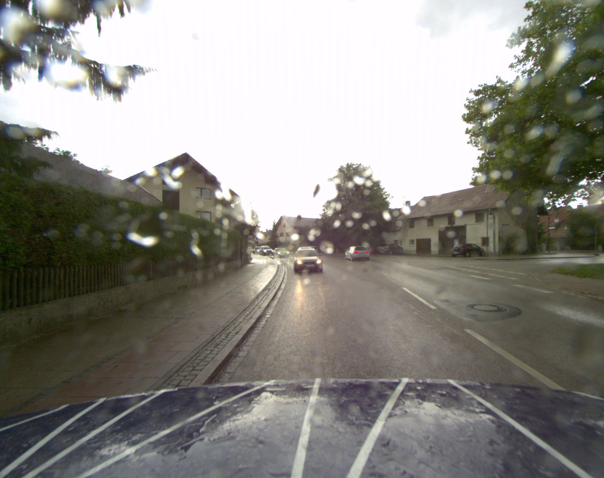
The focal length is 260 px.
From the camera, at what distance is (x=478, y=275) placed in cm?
1160

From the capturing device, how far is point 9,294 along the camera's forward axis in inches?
160

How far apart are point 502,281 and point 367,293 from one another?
5.71m

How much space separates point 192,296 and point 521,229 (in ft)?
118

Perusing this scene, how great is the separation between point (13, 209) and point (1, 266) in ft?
2.76

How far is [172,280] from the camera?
28.3ft

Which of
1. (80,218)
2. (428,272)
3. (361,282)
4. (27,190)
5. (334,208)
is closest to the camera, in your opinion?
(27,190)

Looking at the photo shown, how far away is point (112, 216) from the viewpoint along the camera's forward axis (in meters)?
6.11

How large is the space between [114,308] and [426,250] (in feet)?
117

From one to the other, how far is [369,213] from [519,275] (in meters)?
27.4

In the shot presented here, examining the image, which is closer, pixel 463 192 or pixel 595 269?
pixel 595 269

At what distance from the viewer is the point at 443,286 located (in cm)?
904

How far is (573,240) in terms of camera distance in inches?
1471

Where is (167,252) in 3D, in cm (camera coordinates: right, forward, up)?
(-408, 821, -44)

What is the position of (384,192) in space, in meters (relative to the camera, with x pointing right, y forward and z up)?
(14.03, 42.63, 7.70)

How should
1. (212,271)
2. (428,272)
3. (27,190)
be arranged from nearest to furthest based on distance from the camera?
(27,190)
(212,271)
(428,272)

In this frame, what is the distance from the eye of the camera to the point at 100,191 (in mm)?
10090

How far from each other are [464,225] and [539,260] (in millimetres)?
11461

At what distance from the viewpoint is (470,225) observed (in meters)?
29.1

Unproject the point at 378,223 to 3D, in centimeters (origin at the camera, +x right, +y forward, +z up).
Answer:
(1219, 3981, 237)

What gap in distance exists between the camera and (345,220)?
129 feet

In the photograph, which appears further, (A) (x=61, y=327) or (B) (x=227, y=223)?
(B) (x=227, y=223)

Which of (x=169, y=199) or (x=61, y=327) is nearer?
(x=61, y=327)
